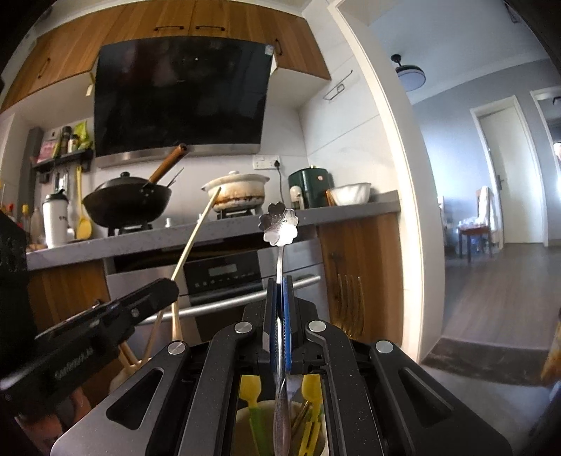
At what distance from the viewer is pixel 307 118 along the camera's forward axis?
1258mm

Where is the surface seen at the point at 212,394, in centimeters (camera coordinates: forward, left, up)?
(4.6, 1.9, -4.6)

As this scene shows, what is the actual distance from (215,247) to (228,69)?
87.7cm

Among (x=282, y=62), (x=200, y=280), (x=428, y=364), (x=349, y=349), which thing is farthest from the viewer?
(x=282, y=62)

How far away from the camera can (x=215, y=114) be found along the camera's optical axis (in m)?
0.931

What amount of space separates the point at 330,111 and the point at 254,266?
99.7 cm

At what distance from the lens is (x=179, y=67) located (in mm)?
710

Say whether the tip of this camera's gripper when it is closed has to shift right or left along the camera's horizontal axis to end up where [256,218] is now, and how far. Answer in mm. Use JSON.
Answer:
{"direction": "left", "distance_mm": 60}

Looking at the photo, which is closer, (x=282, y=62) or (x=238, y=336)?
(x=238, y=336)

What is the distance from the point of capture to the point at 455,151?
229.8 cm

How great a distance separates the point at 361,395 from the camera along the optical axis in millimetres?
45

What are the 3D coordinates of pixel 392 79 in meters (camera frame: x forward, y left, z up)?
(0.800, -0.581, 0.798)

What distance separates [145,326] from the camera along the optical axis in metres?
0.402

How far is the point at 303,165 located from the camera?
51.73 inches

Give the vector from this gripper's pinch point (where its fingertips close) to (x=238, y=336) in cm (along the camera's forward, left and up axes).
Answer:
(-5.5, 1.7, -0.3)

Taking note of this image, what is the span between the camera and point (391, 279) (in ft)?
2.621

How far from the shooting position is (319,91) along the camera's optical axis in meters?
1.092

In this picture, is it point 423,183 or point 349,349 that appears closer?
point 349,349

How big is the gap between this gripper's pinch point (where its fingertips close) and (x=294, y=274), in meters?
0.468

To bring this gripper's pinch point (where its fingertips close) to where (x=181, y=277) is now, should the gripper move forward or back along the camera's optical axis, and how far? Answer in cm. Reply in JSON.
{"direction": "forward", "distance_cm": 32.9}

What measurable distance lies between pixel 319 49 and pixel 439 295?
158.1 centimetres

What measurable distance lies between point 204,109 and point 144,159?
39.0 cm

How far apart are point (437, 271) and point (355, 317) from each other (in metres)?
0.515

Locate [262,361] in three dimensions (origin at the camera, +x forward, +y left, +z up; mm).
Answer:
(67, 7, -46)

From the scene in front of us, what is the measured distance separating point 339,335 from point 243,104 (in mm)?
1144

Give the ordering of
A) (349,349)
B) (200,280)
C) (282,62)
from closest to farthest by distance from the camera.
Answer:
(349,349), (200,280), (282,62)
